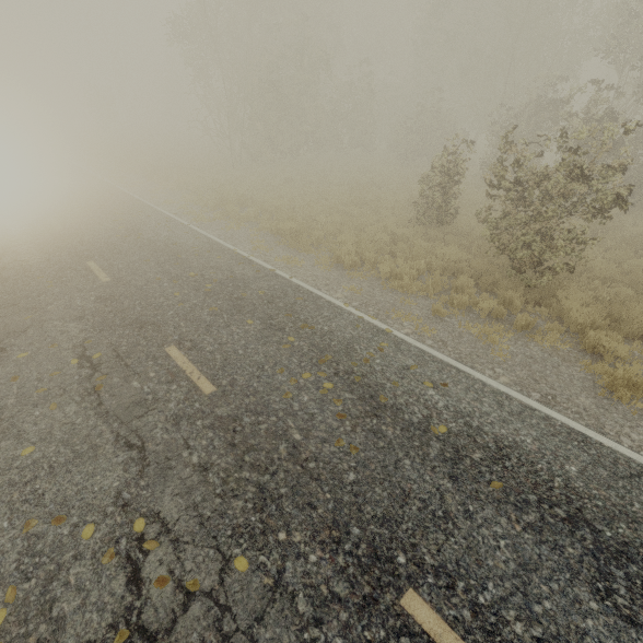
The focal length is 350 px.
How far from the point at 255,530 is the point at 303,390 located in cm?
212

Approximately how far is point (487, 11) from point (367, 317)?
2979cm

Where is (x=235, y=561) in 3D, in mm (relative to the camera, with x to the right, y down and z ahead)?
(-835, 2327, 3377)

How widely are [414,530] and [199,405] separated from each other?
127 inches

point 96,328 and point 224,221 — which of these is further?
point 224,221

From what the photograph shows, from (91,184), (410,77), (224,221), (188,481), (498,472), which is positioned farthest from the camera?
(410,77)

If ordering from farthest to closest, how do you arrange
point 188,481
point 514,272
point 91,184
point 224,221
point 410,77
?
point 410,77
point 91,184
point 224,221
point 514,272
point 188,481

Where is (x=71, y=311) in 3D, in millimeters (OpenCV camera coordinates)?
(-5162, -215, 7075)

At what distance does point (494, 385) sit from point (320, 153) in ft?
80.8

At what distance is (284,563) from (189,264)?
25.4 ft

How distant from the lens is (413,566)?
3.42 metres

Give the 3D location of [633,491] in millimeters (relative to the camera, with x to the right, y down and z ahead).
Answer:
(3727, 2032, 4300)

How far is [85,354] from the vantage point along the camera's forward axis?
5921mm

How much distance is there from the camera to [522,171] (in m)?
8.68

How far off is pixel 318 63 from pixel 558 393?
2279 cm

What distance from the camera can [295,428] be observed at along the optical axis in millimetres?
4778

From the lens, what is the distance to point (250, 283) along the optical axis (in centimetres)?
850

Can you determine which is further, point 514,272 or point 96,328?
point 514,272

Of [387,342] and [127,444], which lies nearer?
[127,444]

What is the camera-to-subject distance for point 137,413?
16.0ft

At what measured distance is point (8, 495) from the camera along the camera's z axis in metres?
3.87

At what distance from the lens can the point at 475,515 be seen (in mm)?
3889

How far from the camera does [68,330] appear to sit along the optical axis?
6496mm
